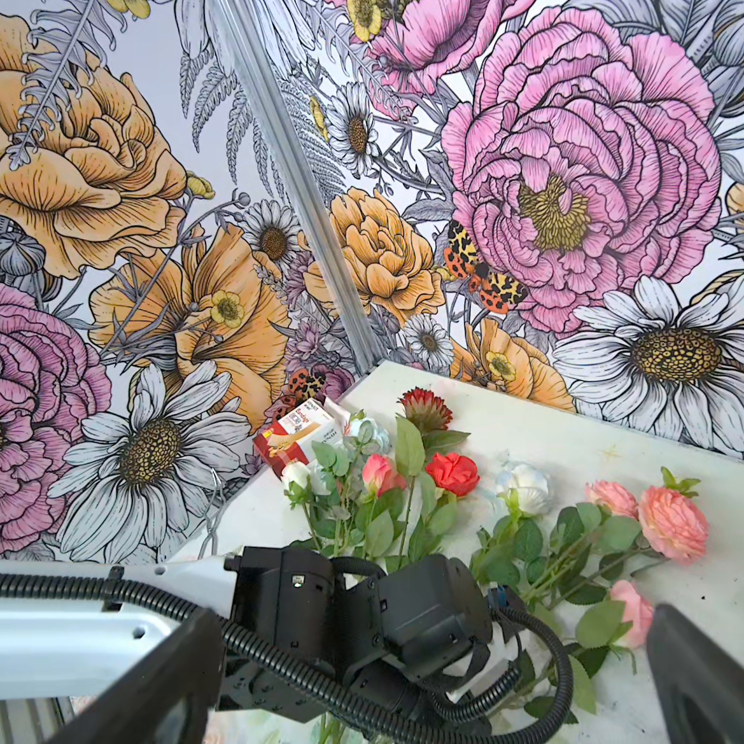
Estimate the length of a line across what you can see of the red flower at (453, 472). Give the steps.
Actual span ≈ 7.0 cm
Edge pixels: (431, 461), (476, 484)
Apparent span = √((476 − 431)² + (484 − 461)²) = 51 px
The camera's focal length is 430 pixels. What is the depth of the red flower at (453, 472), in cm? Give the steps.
Distance = focal length × actual span / apparent span = 430 × 7.0 / 51 = 59.0 cm
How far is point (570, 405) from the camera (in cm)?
71.8
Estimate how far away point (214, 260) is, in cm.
69.7
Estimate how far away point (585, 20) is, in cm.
41.1
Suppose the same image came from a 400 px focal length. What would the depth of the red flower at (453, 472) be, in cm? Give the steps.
Distance = focal length × actual span / apparent span = 400 × 7.0 / 51 = 54.9 cm
